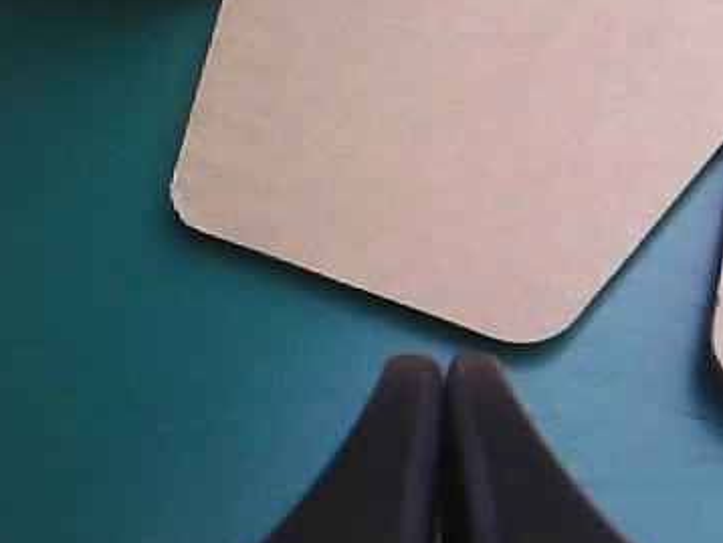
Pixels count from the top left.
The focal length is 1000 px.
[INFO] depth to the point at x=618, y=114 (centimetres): 30.4
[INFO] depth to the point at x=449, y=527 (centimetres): 10.3
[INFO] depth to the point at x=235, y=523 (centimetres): 24.8
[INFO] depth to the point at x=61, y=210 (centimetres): 29.2
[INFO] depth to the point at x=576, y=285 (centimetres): 27.5
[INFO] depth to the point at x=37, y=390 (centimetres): 26.6
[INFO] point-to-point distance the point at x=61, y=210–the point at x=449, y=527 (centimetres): 21.6
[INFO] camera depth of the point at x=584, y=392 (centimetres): 25.9
